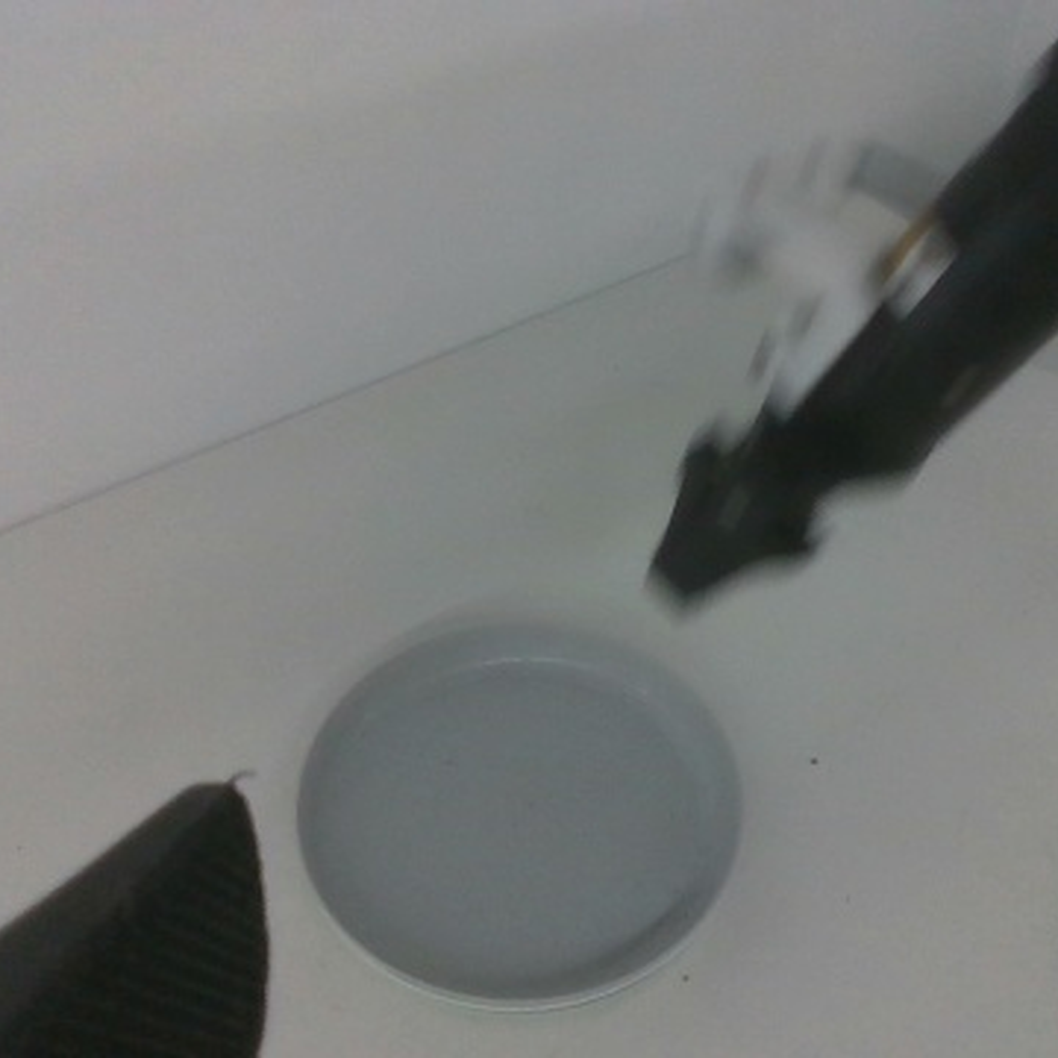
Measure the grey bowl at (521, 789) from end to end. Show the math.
True size ~ 19.4 cm
Edge pixels: (326, 720), (707, 910)
Size in pixels = sqrt((707 - 326)**2 + (910 - 720)**2) = 426 px
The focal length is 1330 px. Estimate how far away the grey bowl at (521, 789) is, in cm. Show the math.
Depth = focal length * true size / size in pixels = 1330 * 19.4 / 426 = 60.6 cm
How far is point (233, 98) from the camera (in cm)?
61.9
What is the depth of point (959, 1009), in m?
0.542
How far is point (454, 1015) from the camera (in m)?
0.527
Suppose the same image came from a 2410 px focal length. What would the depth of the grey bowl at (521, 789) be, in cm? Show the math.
Depth = focal length * true size / size in pixels = 2410 * 19.4 / 426 = 109.8 cm
